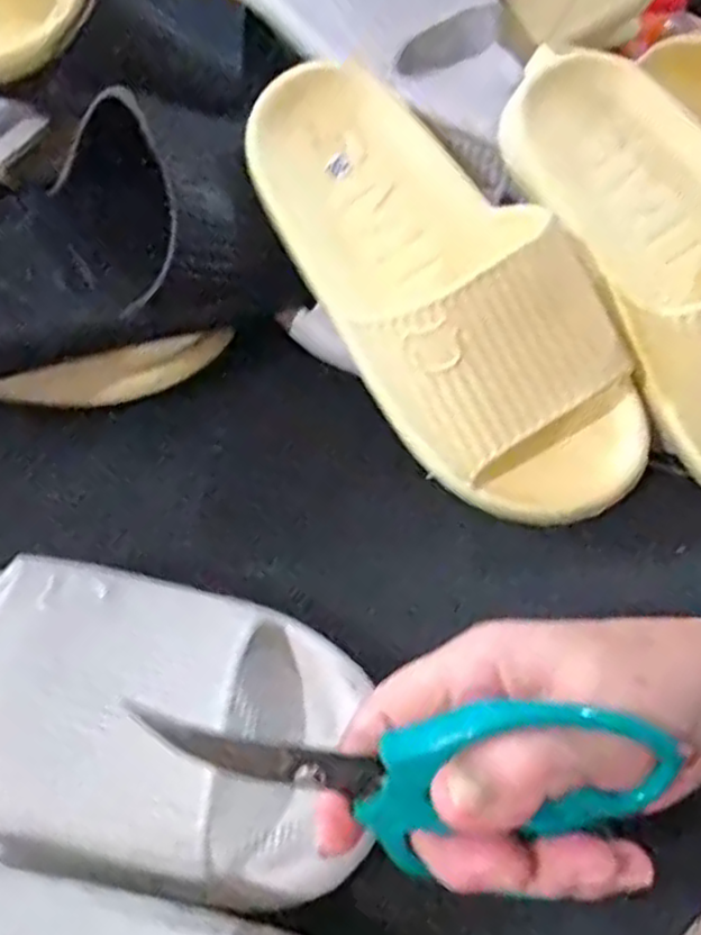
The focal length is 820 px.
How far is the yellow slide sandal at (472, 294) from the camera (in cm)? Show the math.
Edge pixels: (313, 62), (583, 520)
True size ≈ 24.3 cm
Size in pixels = √((583 - 313)² + (520 - 62)²) = 532 px
Depth = focal length · true size / size in pixels = 820 · 24.3 / 532 = 37.5 cm
